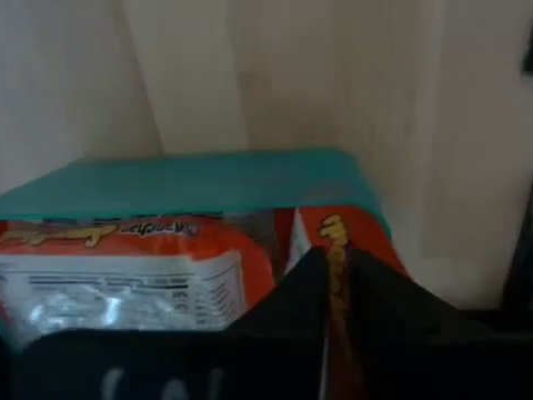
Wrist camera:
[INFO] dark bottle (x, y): No dark bottle in this image.
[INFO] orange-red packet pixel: x=334, y=240
